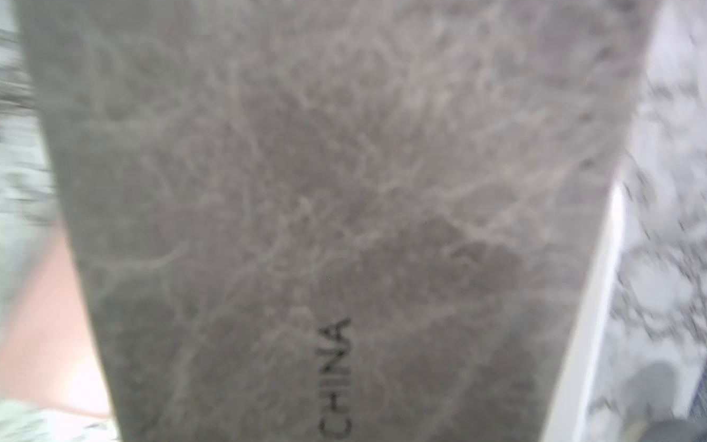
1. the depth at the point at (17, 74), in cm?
~15.1 cm
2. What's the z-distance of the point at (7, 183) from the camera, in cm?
~15.6 cm
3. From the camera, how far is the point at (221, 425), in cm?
~4.7 cm
